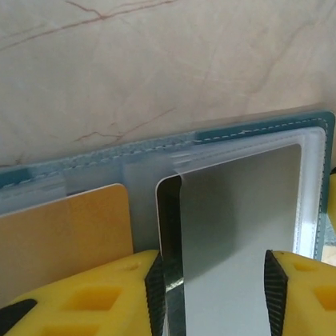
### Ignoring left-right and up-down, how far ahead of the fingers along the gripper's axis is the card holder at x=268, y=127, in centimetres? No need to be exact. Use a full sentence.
Along the tool axis, the card holder at x=268, y=127 sits beyond the tool tip by 3 centimetres.

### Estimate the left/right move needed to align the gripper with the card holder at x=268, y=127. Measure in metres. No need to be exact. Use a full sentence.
For the fingers to line up with the card holder at x=268, y=127, the hand should shift 0.02 metres to the right.

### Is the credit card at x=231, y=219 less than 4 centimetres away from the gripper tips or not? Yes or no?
yes

